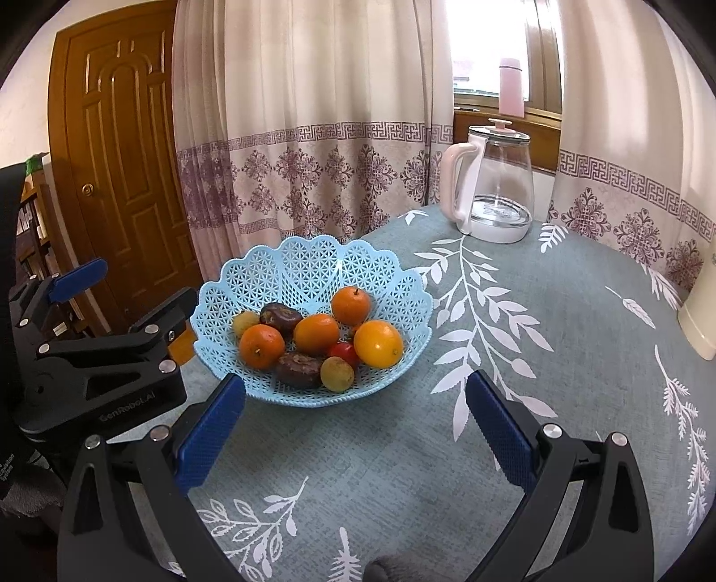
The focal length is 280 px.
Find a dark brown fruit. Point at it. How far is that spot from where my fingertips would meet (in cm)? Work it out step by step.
Where the fingertips would meet: pixel (358, 371), depth ≈ 12.9 cm
Dark brown fruit: pixel (299, 370), depth ≈ 20.3 cm
Forward = object depth - fingertip depth = 20.3 - 12.9 = 7.4 cm
Right of the fingertips ≈ -4.4 cm
Down from the fingertips ≈ 2.2 cm
Straight-line distance = √(forward² + right² + down²) = √(7.4² + (-4.4)² + 2.2²) = 8.9 cm
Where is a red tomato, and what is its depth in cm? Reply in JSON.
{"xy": [344, 350], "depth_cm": 22.8}
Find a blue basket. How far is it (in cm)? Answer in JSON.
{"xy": [302, 273], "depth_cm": 32.0}
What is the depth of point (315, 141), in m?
0.721
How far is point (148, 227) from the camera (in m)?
1.279
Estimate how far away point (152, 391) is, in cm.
8.0
